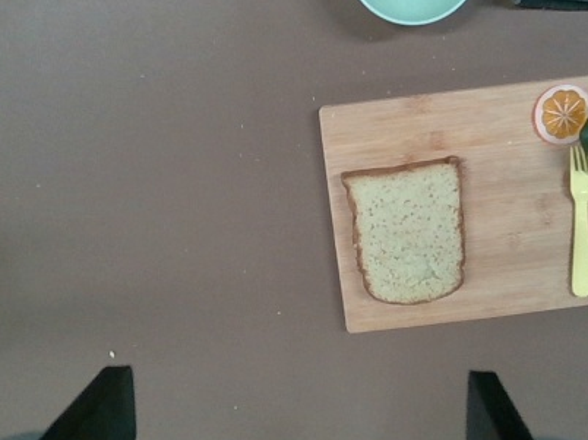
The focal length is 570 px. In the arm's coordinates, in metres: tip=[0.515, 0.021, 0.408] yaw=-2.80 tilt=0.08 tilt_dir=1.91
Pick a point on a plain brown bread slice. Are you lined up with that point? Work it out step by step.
Plain brown bread slice: pixel (405, 205)
Going straight down, the gripper lands at: (327, 160)
Offset right in the image ≈ 0.076 m
Offset up in the image ≈ -0.045 m
Image right, in the arm's axes = (cos(yaw), sin(yaw)) = (cos(-2.80), sin(-2.80)) = (-0.942, -0.335)
Image up, in the arm's axes = (-sin(yaw), cos(yaw)) = (0.335, -0.942)
Move = offset right × image right + offset up × image up = 0.076 × (-0.942, -0.335) + (-0.045) × (0.335, -0.942) = (-0.087, 0.017) m
Target = tip + move = (0.515, 0.021) + (-0.087, 0.017) = (0.428, 0.038) m
Length of the move = √((-0.087)² + 0.017²) = 0.089 m
Lined up (within 0.02 m)? 0.089 ≥ 0.02, so no
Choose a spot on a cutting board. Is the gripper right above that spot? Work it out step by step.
Cutting board: pixel (517, 196)
Going straight down, the gripper lands at: (327, 160)
Offset right in the image ≈ 0.188 m
Offset up in the image ≈ -0.038 m
Image right, in the arm's axes = (cos(yaw), sin(yaw)) = (cos(-2.80), sin(-2.80)) = (-0.942, -0.335)
Image up, in the arm's axes = (-sin(yaw), cos(yaw)) = (0.335, -0.942)
Move = offset right × image right + offset up × image up = 0.188 × (-0.942, -0.335) + (-0.038) × (0.335, -0.942) = (-0.190, -0.027) m
Target = tip + move = (0.515, 0.021) + (-0.190, -0.027) = (0.325, -0.006) m
Length of the move = √((-0.190)² + (-0.027)²) = 0.192 m
Lined up (within 0.02 m)? 0.192 ≥ 0.02, so no
